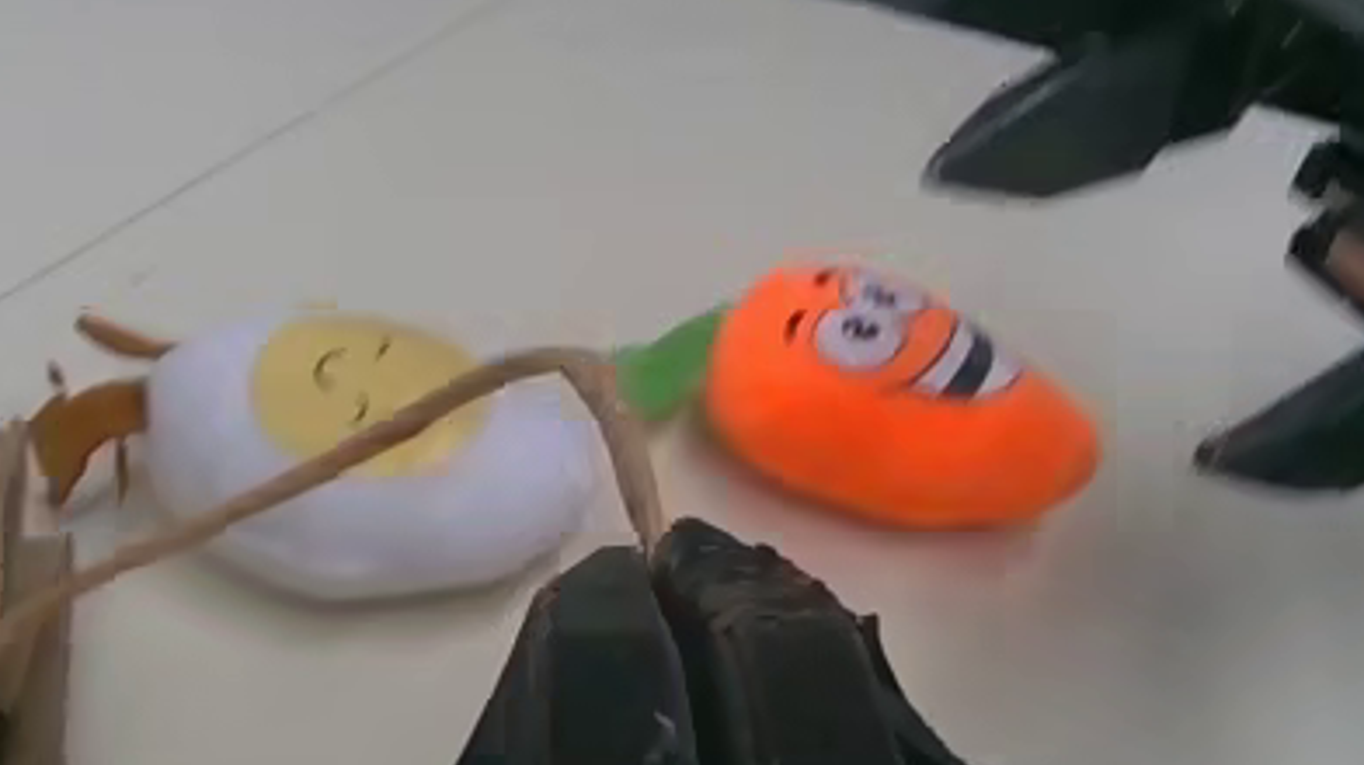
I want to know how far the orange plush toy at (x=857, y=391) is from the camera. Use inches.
12.1 in
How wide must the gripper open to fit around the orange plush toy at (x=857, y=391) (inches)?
2.0 in
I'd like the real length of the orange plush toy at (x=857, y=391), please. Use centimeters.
8.4 cm
